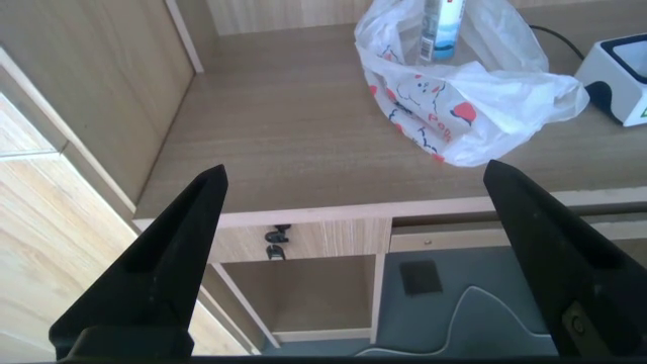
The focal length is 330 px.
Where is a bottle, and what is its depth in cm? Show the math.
Location: (448, 16)
Opposite edges: (421, 29), (458, 34)
Span in the image = sqrt((458 - 421)^2 + (34 - 29)^2) = 37 px
Physical span ≈ 5.2 cm
Distance = focal length * physical span / span in the image = 330 * 5.2 / 37 = 46.4 cm
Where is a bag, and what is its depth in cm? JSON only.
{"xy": [470, 106], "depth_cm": 36.5}
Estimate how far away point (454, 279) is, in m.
1.053
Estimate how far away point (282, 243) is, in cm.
46.6
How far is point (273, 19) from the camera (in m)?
0.669
